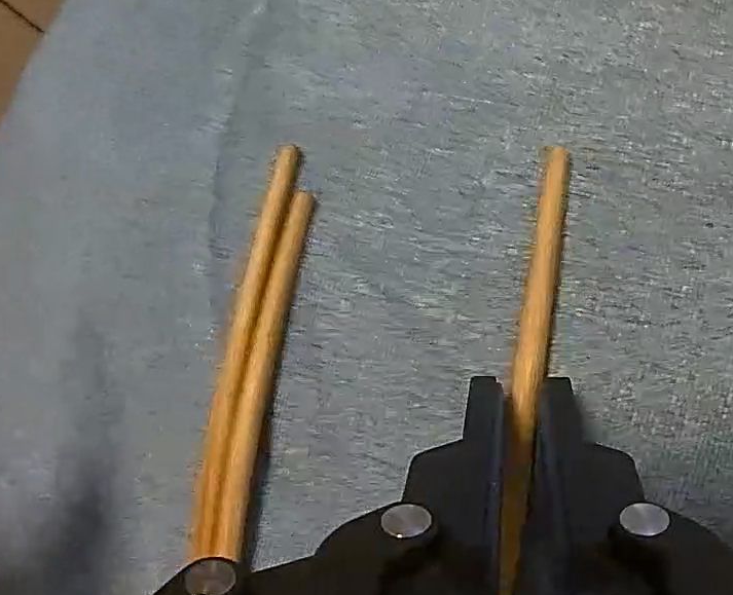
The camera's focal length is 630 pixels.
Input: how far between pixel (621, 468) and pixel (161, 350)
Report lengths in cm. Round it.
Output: 13 centimetres.
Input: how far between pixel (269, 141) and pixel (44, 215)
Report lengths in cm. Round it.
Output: 10 centimetres.
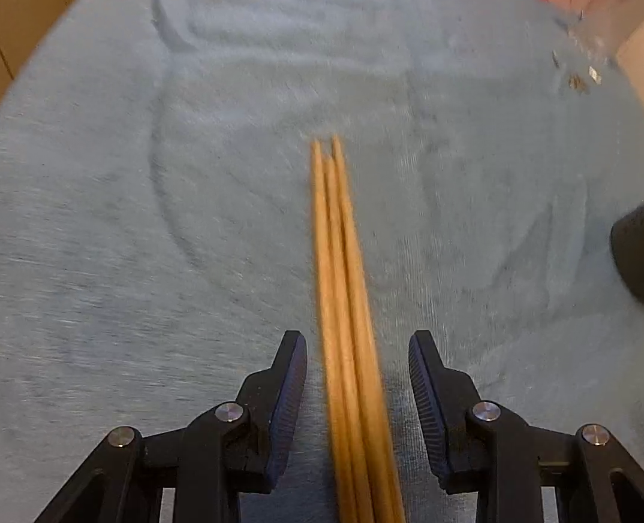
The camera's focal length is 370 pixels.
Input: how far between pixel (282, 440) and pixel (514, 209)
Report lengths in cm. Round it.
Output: 20 centimetres.
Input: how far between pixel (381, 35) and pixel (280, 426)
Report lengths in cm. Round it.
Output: 28 centimetres.
